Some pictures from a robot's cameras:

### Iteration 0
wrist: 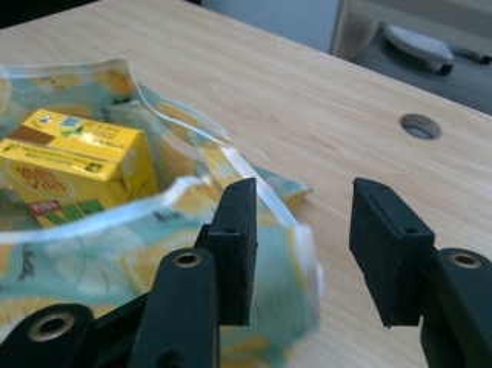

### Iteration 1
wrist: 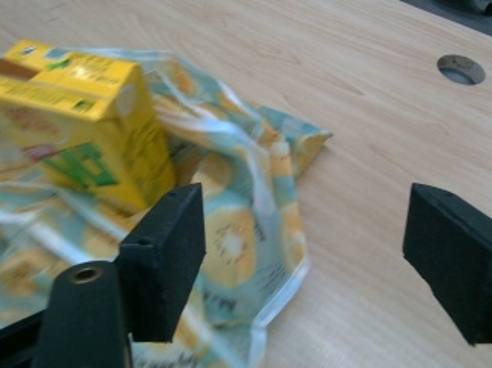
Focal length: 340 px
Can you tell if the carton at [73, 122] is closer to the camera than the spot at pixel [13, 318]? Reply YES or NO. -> YES
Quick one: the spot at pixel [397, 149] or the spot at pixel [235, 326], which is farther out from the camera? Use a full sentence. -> Given the spot at pixel [235, 326] and the spot at pixel [397, 149], the farther one from the lens is the spot at pixel [397, 149].
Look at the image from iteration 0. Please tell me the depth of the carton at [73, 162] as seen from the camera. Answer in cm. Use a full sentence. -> The carton at [73, 162] appears at a camera distance of 17.2cm.
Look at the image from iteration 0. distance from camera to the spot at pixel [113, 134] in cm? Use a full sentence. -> The camera depth at the spot at pixel [113, 134] is 18.5cm.
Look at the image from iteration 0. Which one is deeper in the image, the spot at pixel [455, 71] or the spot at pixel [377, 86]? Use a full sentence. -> Of the pair the spot at pixel [377, 86] and the spot at pixel [455, 71], the one farther out is the spot at pixel [455, 71].
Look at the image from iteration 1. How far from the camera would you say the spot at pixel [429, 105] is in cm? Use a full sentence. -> Measured from the camera, the spot at pixel [429, 105] is 29.6cm away.
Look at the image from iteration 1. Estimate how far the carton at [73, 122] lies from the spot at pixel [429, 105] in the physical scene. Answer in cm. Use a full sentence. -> The distance from the spot at pixel [429, 105] to the carton at [73, 122] is 28.8cm.
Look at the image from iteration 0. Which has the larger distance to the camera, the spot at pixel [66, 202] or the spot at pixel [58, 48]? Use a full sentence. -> Ranking the spot at pixel [66, 202] and the spot at pixel [58, 48] by depth, the farther comes out as the spot at pixel [58, 48].
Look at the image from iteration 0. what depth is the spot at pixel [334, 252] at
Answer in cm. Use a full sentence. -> Seen from the camera, the spot at pixel [334, 252] lies at a depth of 26.1cm.
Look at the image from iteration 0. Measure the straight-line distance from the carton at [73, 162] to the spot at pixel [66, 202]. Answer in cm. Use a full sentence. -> A string stretched from the carton at [73, 162] to the spot at pixel [66, 202] would measure 3.1cm.
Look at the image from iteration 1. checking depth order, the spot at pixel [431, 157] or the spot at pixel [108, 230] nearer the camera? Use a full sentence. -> Of the spot at pixel [431, 157] and the spot at pixel [108, 230], the shallower in depth is the spot at pixel [108, 230].
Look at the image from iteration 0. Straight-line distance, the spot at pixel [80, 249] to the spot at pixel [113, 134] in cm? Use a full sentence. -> The 3D distance between the spot at pixel [80, 249] and the spot at pixel [113, 134] comes to 6.7cm.
